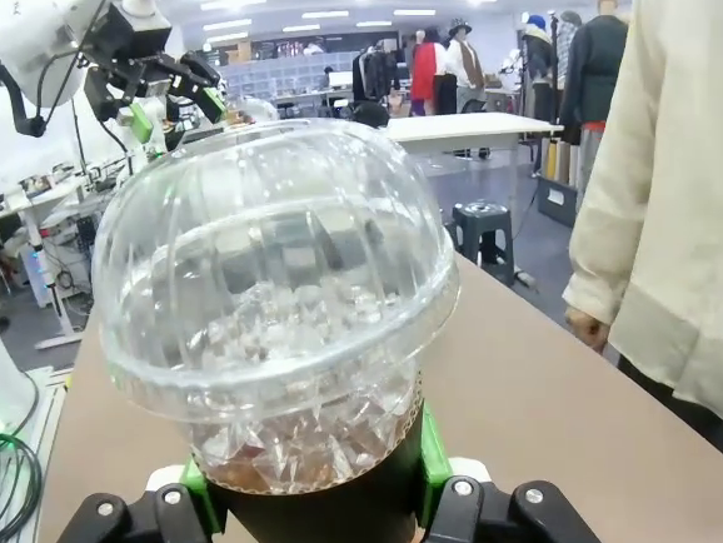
Where along the depth axis is the dome @ (273, 260), counting from the camera? -> 8.4 cm
Which is the far one, pixel (672, 293) or pixel (663, 519)? -> pixel (672, 293)
At what distance from the camera does pixel (718, 452) appear? -> 29.5 cm
Judging by depth only, is pixel (173, 340) nearer to the viewer than pixel (558, 364)? -> yep
